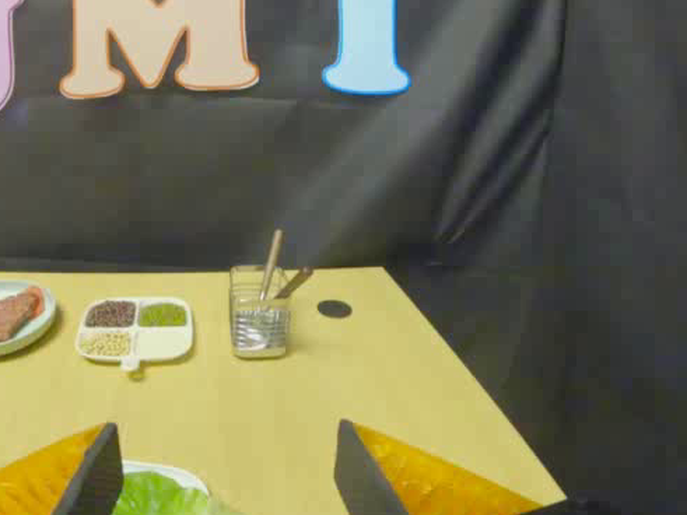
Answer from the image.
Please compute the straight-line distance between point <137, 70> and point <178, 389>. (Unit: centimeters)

About 60 centimeters

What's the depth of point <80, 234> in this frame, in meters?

About 0.77 meters

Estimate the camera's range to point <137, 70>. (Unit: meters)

About 0.67 meters

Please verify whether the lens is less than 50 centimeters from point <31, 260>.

No

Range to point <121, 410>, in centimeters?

About 45 centimeters

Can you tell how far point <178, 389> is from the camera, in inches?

About 20 inches

